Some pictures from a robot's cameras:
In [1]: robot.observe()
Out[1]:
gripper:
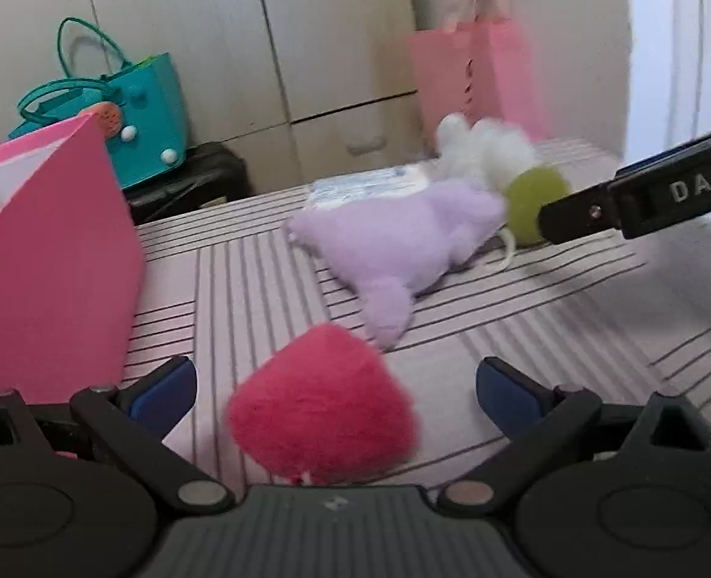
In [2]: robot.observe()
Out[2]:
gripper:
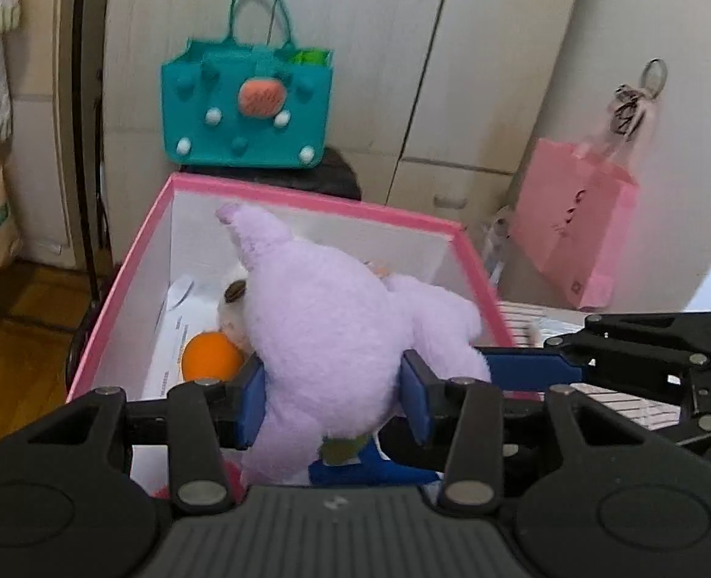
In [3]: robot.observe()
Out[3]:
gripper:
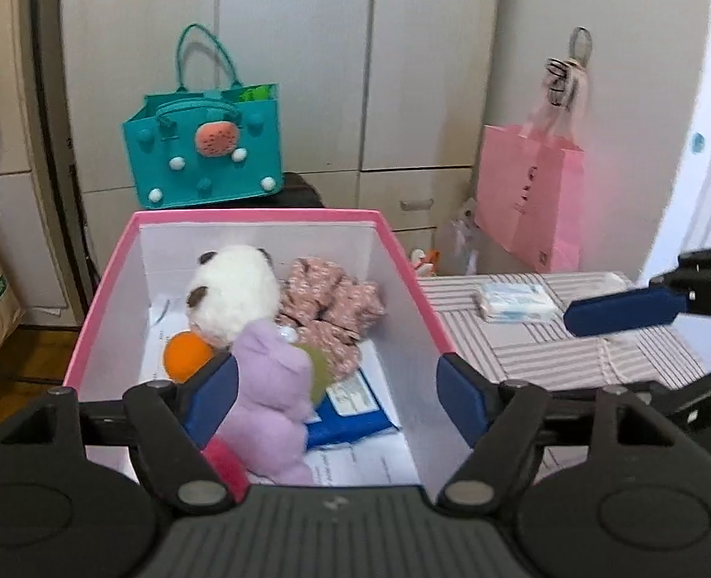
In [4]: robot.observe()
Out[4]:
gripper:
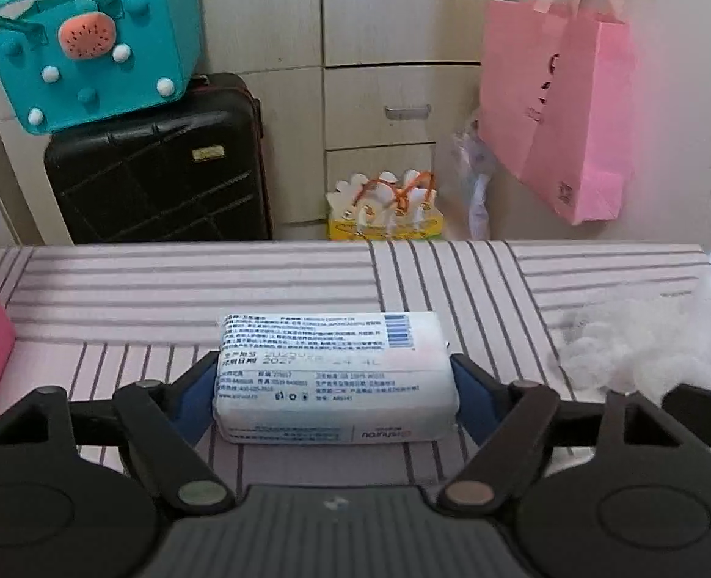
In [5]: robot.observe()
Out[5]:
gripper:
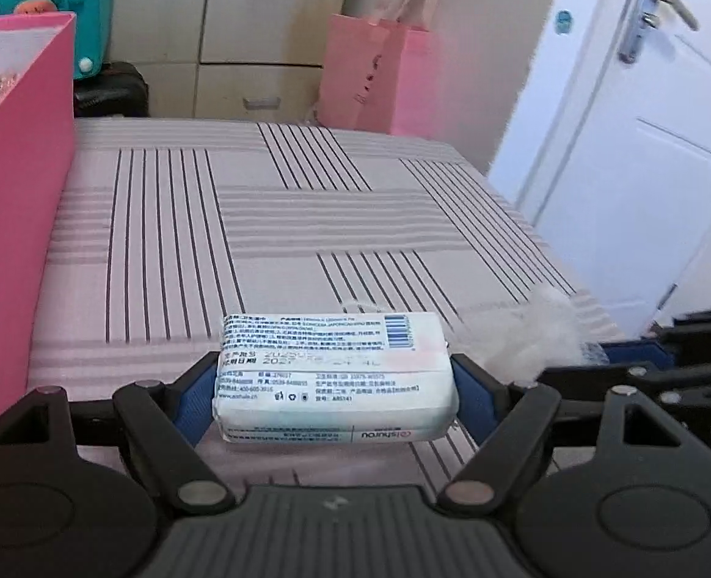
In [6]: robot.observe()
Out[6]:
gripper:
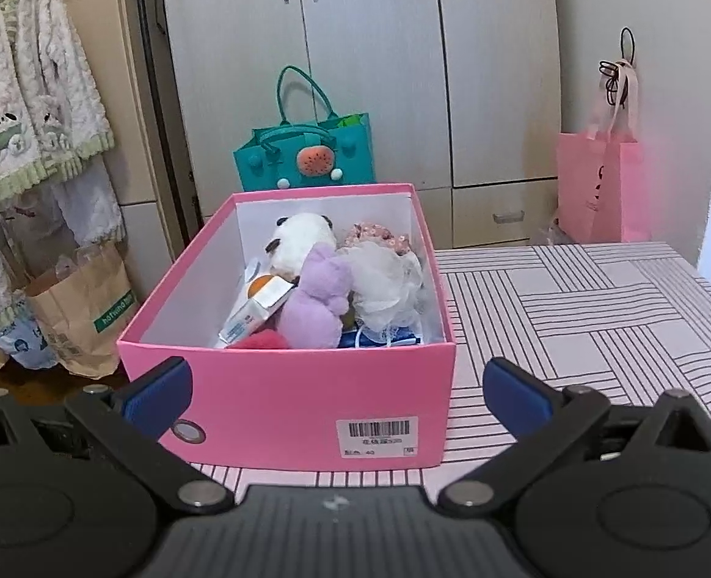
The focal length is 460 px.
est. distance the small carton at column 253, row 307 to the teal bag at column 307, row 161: 63.3 centimeters
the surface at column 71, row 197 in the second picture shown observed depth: 106.7 centimeters
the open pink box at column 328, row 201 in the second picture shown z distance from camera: 29.8 centimeters
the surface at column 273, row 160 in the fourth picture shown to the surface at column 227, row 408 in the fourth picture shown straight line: 85.7 centimeters
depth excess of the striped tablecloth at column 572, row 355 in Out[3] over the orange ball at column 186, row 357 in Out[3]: 10.5 centimeters
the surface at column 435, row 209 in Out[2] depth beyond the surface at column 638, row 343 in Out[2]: 105.1 centimeters
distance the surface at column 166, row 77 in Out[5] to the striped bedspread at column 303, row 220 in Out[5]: 86.0 centimeters
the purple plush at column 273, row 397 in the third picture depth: 25.0 centimeters
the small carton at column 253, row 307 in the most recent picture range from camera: 38.2 centimeters
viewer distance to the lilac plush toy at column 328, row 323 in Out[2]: 14.4 centimeters
